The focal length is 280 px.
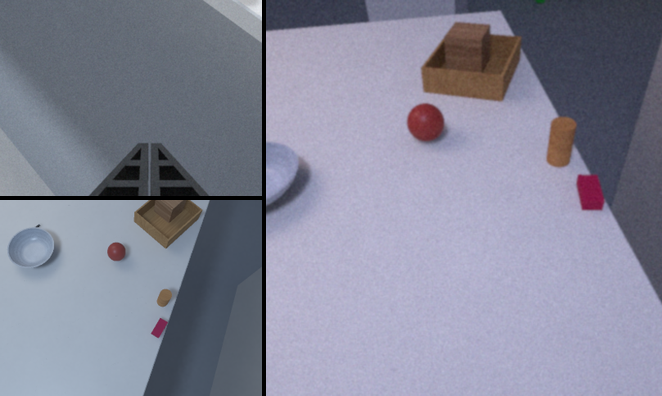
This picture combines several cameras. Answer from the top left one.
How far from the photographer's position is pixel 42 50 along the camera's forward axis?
3.310 feet

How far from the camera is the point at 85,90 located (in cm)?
94.1

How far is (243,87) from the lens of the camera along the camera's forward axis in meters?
0.917

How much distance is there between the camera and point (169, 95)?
919 mm

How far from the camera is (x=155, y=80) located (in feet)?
3.092

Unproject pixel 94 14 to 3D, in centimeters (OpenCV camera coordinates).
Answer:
(-13.8, -32.0, 106.0)

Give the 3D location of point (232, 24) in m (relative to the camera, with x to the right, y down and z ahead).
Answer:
(0.385, -0.278, 1.015)

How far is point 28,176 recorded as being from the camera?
28.85 inches

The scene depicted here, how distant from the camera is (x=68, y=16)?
3.481ft

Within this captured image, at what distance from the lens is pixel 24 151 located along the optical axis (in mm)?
875

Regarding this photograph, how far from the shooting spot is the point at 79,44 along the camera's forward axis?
39.84 inches
